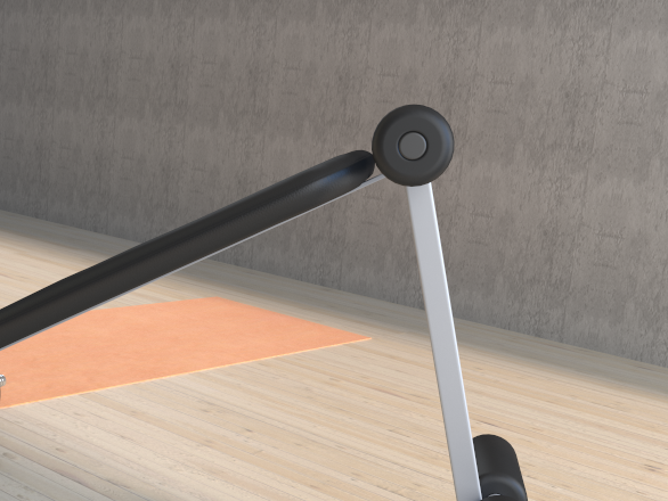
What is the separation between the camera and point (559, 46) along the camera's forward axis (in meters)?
3.75

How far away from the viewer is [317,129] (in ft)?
14.4

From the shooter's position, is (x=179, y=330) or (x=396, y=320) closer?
(x=179, y=330)

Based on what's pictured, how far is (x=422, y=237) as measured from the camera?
122cm

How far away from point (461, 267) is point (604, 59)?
3.03 ft

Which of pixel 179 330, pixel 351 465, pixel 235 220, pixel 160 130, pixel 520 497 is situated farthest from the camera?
pixel 160 130

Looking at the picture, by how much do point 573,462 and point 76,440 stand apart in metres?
1.14

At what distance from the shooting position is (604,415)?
2.84m

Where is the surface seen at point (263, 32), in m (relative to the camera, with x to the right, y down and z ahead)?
(-0.32, -0.97, 4.54)

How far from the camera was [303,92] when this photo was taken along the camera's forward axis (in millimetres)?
4423

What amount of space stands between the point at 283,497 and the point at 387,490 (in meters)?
0.23

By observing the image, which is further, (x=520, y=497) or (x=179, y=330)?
(x=179, y=330)

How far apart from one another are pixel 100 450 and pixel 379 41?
8.45 ft

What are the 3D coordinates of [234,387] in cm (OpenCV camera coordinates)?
(-26, 36, 264)

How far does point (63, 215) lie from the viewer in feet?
17.7

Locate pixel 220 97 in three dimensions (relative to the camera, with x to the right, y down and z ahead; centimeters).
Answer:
(-53, -71, 471)

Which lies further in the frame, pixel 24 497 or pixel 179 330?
pixel 179 330

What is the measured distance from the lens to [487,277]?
3.95 meters

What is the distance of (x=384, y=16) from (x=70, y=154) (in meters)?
2.05

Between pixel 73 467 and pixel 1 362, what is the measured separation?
2.50ft

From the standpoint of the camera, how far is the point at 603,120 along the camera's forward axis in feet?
12.0

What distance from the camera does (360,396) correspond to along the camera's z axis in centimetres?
271

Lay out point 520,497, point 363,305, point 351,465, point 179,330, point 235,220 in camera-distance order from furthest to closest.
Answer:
point 363,305 > point 179,330 > point 351,465 > point 520,497 > point 235,220
